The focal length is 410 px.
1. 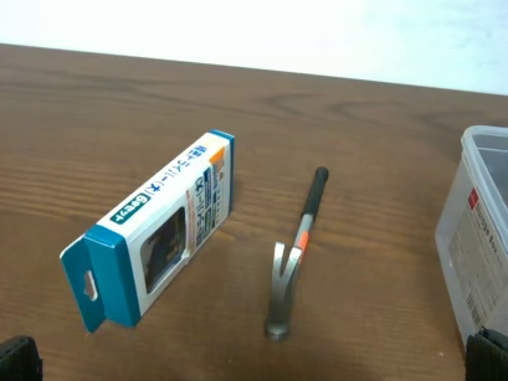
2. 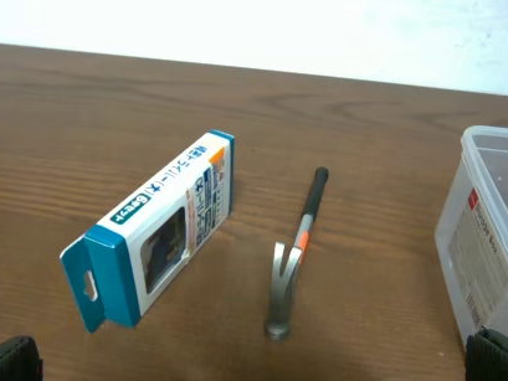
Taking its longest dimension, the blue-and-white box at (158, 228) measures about 14 centimeters.
